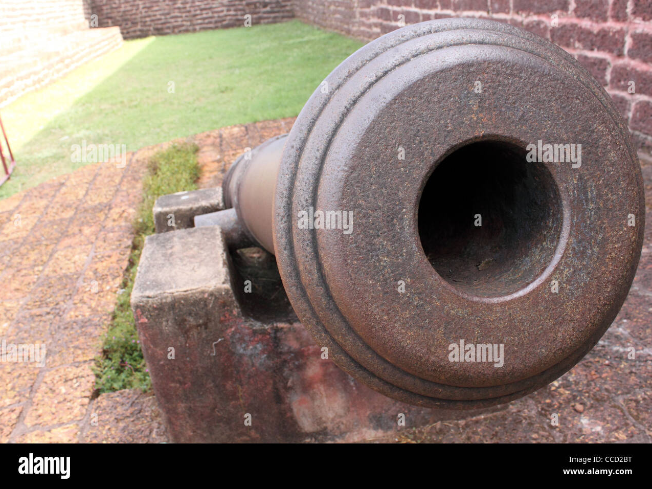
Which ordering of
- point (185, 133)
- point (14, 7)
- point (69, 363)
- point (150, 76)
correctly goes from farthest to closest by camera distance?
point (14, 7)
point (150, 76)
point (185, 133)
point (69, 363)

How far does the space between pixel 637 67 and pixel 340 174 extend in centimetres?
338

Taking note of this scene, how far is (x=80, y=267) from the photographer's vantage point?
13.2 feet

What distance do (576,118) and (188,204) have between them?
202cm

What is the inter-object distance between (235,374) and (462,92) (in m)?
1.37

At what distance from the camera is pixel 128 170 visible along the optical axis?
5767 millimetres

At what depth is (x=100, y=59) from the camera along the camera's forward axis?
12759 mm

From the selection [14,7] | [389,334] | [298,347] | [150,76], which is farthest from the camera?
[14,7]

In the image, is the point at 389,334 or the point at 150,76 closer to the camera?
the point at 389,334

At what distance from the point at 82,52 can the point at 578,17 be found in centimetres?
1059

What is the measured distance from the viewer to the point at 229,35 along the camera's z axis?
48.5 ft

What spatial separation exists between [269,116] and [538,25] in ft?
10.2

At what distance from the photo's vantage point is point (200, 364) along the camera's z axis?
214 cm

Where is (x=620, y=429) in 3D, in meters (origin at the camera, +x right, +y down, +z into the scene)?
(1.08, 0.68, 2.13)

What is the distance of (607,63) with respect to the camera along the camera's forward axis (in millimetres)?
4061

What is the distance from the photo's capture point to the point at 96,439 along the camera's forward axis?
2.49 metres

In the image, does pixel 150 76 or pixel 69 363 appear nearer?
pixel 69 363

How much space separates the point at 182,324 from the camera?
205cm

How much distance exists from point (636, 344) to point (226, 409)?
1.77 meters

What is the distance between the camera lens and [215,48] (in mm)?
12559

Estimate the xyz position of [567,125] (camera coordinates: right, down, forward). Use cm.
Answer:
(56, -27, 134)

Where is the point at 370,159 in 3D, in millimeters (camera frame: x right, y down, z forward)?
(98, -187, 1279)
